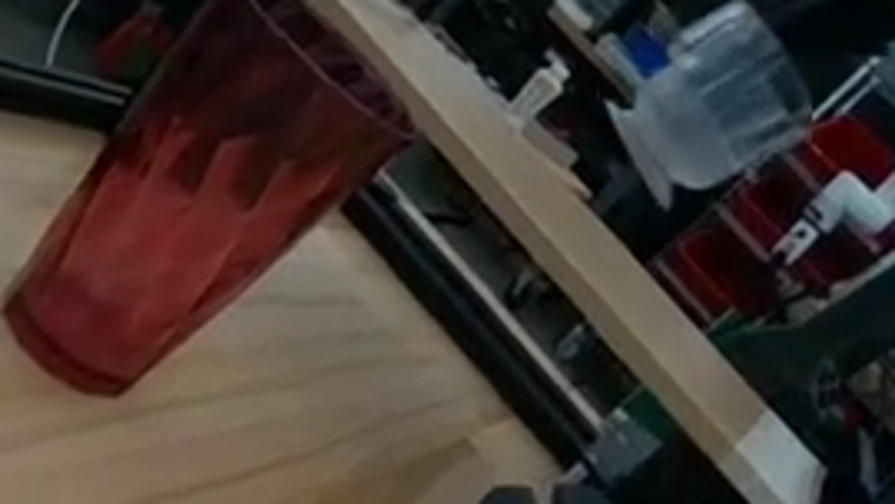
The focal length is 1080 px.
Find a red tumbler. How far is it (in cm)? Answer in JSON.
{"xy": [266, 127], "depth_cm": 36.7}
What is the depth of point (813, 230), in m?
2.592
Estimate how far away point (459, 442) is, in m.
0.676
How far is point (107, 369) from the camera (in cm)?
41.8
